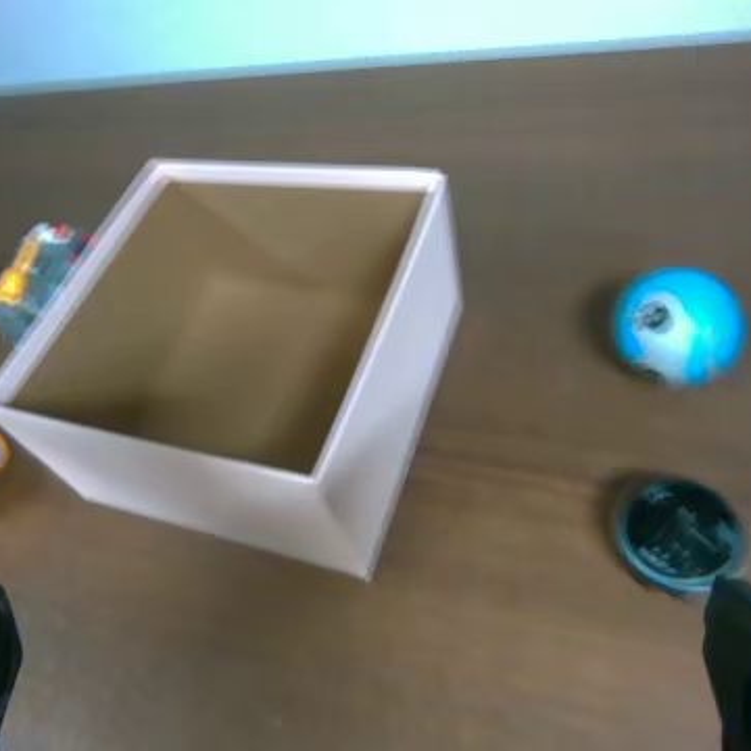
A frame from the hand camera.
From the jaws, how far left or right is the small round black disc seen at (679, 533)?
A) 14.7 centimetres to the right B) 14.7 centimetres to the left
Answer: A
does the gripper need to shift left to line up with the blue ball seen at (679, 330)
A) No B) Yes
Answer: A
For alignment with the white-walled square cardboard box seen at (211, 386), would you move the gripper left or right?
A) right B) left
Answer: B
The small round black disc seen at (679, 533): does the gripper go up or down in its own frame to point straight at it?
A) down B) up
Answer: A
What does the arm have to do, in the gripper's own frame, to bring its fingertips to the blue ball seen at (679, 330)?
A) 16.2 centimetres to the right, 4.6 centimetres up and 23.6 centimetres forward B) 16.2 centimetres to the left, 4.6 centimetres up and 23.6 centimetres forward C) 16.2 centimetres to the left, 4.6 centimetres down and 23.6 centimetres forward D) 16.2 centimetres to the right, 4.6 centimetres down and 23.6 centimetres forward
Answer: D
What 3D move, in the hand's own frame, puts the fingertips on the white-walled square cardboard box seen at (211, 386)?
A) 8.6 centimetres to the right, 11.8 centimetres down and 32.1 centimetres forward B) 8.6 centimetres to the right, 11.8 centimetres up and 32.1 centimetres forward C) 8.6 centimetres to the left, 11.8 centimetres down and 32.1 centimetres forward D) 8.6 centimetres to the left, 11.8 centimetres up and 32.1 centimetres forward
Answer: C
